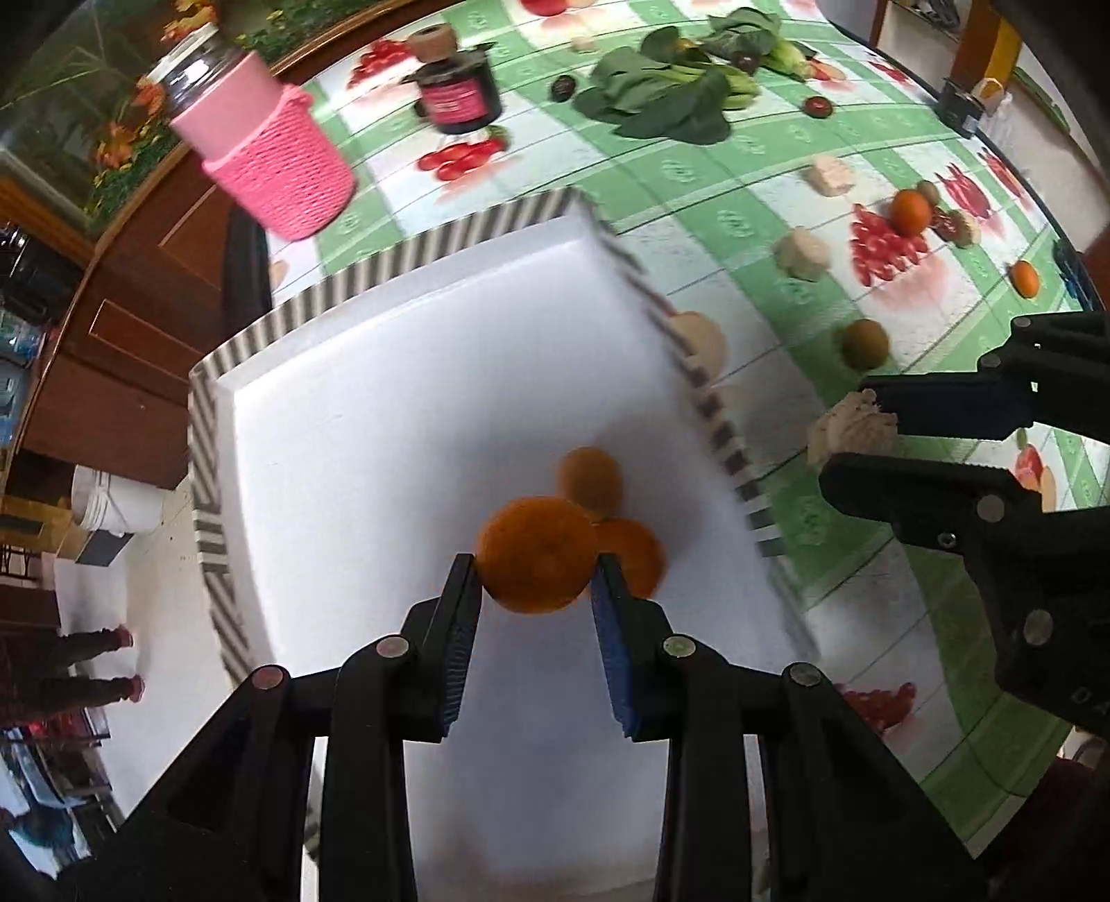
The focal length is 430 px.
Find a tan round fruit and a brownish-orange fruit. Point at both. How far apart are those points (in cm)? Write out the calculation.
Tan round fruit: pixel (587, 477), depth ≈ 15.4 cm
Brownish-orange fruit: pixel (538, 549), depth ≈ 10.4 cm
Gap in the image plane ≈ 2.4 cm
Depth gap = 15.4 - 10.4 = 5.0 cm
Total distance = √(gap in the image plane² + depth gap²) = √(2.4² + 5.0²) = 5.5 cm
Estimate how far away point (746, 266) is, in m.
0.184
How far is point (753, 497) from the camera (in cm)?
13.3
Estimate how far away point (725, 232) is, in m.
0.191
